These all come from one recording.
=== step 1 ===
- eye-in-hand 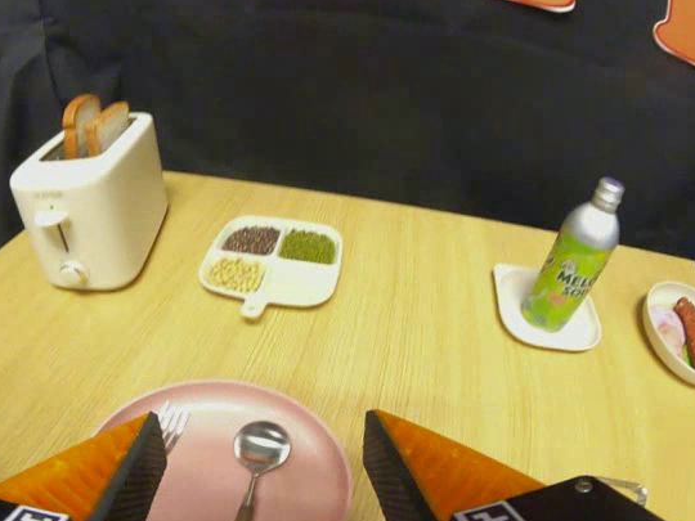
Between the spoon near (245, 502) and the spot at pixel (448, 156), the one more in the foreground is the spoon near (245, 502).
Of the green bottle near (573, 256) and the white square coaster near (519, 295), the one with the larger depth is the white square coaster.
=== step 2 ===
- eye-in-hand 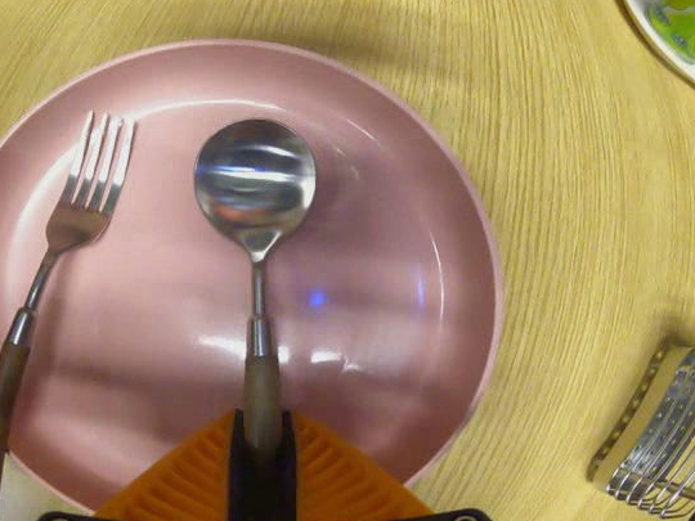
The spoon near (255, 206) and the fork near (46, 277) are 0.09 m apart.
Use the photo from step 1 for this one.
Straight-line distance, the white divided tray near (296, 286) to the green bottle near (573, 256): 0.30 m.
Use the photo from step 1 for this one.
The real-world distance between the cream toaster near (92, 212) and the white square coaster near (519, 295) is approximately 0.50 m.
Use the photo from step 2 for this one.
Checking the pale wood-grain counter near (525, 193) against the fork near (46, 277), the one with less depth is the fork.
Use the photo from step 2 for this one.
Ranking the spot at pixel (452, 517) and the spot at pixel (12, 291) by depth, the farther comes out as the spot at pixel (12, 291).
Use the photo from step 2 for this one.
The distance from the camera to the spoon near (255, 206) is 0.14 m.
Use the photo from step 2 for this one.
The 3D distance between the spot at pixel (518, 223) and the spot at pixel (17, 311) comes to 0.21 m.
